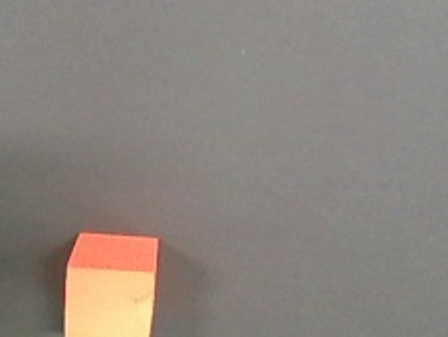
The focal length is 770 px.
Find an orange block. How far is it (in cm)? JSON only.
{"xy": [112, 280], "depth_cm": 52.9}
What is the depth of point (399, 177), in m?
0.56
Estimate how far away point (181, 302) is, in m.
0.59
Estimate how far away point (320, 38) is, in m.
0.54
